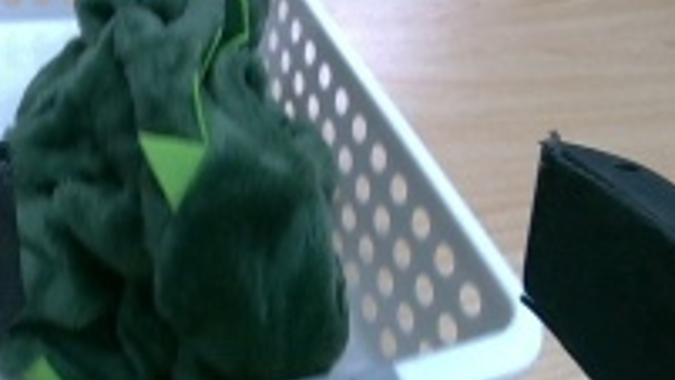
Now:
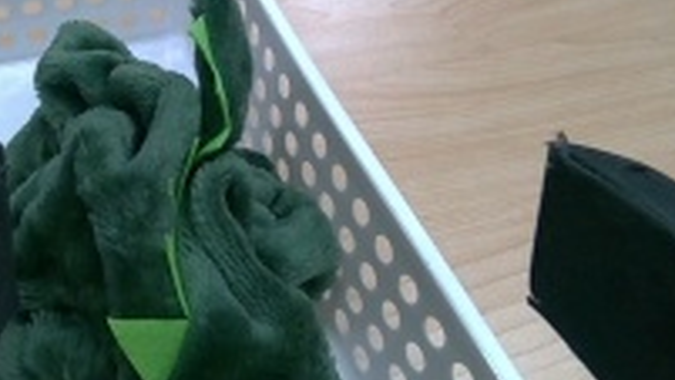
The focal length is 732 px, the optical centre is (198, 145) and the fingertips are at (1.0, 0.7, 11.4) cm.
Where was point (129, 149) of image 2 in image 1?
[162, 25]
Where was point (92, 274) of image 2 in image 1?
[123, 122]
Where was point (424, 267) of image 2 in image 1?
[414, 164]
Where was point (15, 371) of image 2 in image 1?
[40, 229]
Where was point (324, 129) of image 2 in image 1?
[330, 60]
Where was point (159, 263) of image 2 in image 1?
[186, 100]
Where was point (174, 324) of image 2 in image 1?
[195, 147]
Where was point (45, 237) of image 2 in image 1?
[79, 105]
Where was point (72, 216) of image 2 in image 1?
[107, 81]
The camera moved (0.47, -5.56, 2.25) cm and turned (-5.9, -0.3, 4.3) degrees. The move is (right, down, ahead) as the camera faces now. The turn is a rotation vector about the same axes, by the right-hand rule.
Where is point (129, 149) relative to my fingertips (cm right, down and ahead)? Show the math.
Same point in image 1: (162, 25)
Lens distortion: small
With the camera's turn undone = (162, 25) rotated by (5.9, 0.3, -4.3) degrees = (153, -51)
Disparity in y = -51 - 149 = -200 px
Pixels from centre = -51 - 145 = -196 px
Depth = (focal length * move down - pixels from centre * move ahead) / disparity = (732 * (-5.56) - (-196) * 2.25) / (-200) = (-4069.92 - (-441)) / (-200) = -3628.92 / (-200) = 18.1 cm
Right of the camera = (x - centre x) * depth / focal length = (129 - 198) * 18.1 / 732 = -1.7 cm
Down from the camera = (y - centre y) * depth / focal length = (149 - 145) * 18.1 / 732 = 0.1 cm
Offset = (right, down, depth) - fingertips = (-1.7, 0.1, 18.1) - (1.0, 0.7, 11.4) = (-2.7, -0.6, 6.7) cm
Between the fingers? no
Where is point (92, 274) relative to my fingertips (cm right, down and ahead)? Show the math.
Same point in image 1: (123, 122)
Lens distortion: small
With the camera's turn undone = (123, 122) rotated by (5.9, 0.3, -4.3) degrees = (122, 52)
Disparity in y = 52 - 274 = -222 px
Pixels from centre = 52 - 145 = -93 px
Depth = (focal length * move down - pixels from centre * move ahead) / disparity = (732 * (-5.56) - (-93) * 2.25) / (-222) = (-4069.92 - (-209.25)) / (-222) = -3860.67 / (-222) = 17.4 cm
Right of the camera = (x - centre x) * depth / focal length = (92 - 198) * 17.4 / 732 = -2.5 cm
Down from the camera = (y - centre y) * depth / focal length = (274 - 145) * 17.4 / 732 = 3.1 cm
Offset = (right, down, depth) - fingertips = (-2.5, 3.1, 17.4) - (1.0, 0.7, 11.4) = (-3.5, 2.4, 6.0) cm
Between the fingers? no
